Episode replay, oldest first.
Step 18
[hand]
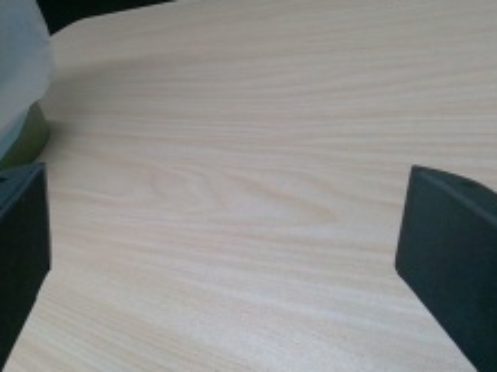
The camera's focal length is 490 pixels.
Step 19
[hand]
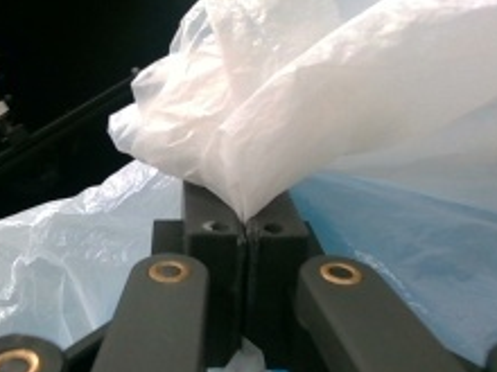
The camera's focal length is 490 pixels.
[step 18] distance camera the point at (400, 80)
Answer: 29.6 cm
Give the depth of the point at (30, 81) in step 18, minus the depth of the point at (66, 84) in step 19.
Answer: -75.9 cm
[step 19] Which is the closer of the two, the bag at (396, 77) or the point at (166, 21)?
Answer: The bag at (396, 77)
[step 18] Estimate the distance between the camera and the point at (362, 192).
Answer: 22.6 cm
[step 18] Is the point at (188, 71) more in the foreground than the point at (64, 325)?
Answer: No
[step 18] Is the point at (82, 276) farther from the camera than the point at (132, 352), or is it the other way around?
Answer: The point at (82, 276)
